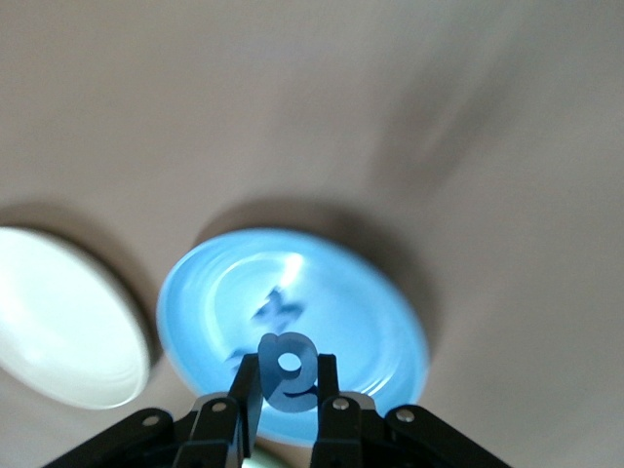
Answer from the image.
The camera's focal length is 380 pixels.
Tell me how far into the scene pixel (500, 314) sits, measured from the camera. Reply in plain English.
That's 232 millimetres.
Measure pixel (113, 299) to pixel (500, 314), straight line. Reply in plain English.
It comes to 288 millimetres.
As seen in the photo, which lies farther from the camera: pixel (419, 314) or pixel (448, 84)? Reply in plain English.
Pixel (419, 314), it's more distant.
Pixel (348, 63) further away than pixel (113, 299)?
nope
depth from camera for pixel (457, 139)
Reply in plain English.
194 millimetres or so.
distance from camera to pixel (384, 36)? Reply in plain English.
Close to 181 millimetres.
